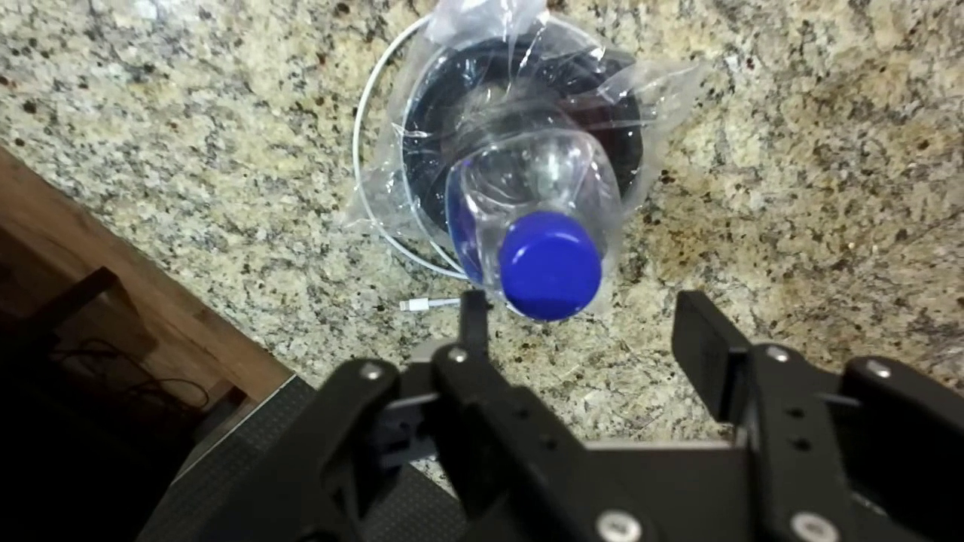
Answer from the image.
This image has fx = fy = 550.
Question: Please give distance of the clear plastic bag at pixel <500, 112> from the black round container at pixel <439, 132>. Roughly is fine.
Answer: Roughly 4cm

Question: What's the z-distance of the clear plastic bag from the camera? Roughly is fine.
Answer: Roughly 25cm

